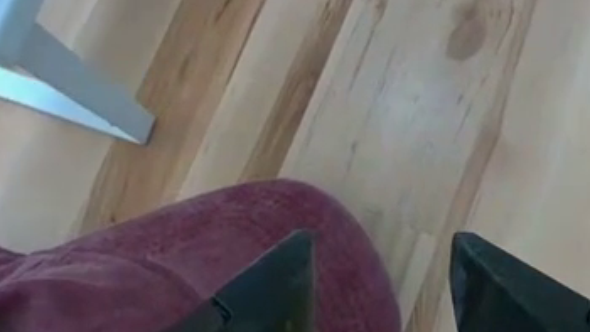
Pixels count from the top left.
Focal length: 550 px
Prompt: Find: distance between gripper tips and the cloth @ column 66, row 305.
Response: around 146 millimetres

